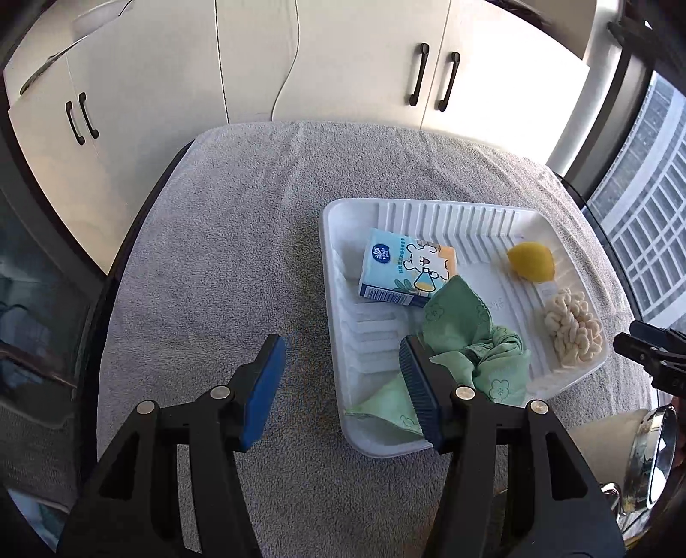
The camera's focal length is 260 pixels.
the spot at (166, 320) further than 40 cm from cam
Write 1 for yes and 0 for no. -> 0
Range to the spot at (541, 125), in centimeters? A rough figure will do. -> It's about 40 cm away.
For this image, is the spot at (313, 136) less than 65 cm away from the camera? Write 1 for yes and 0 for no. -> 1
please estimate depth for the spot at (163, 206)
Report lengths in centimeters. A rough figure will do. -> Depth: 25 cm.
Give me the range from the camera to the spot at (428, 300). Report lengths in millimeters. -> Approximately 183 mm.
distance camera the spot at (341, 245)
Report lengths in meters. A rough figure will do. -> Maybe 0.22 m.
